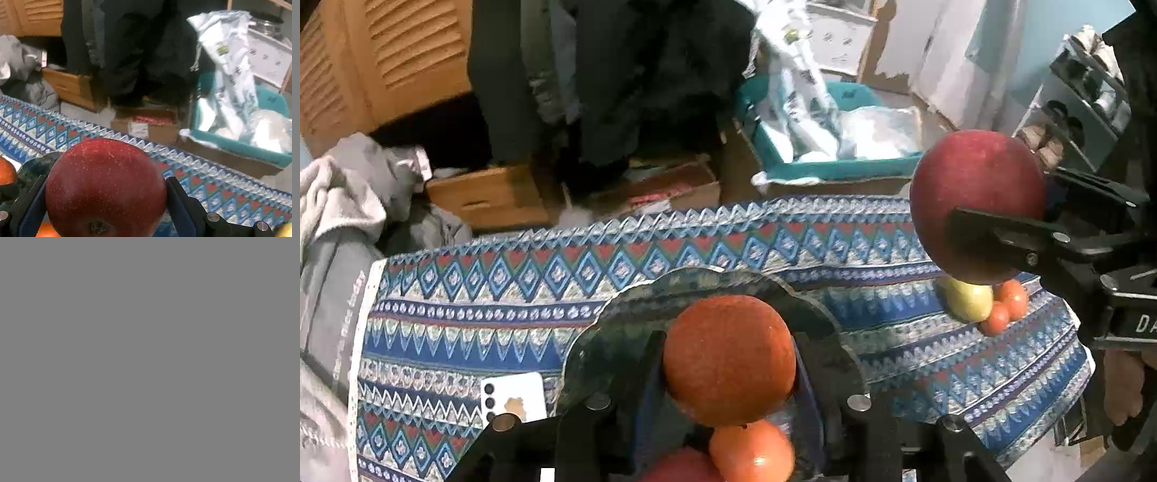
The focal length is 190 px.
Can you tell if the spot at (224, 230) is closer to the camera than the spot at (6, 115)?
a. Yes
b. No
a.
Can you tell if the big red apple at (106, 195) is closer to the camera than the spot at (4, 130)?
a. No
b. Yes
b.
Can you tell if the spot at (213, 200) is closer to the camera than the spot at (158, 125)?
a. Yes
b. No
a.
